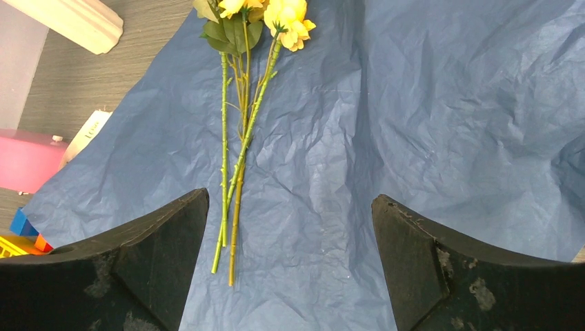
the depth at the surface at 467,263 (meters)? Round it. 0.07 m
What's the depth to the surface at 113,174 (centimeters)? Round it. 43 cm
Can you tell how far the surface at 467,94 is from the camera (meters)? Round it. 0.20 m
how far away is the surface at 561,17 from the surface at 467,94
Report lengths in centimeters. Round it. 6 cm
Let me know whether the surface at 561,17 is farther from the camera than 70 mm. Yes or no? yes
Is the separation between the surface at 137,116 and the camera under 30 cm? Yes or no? no
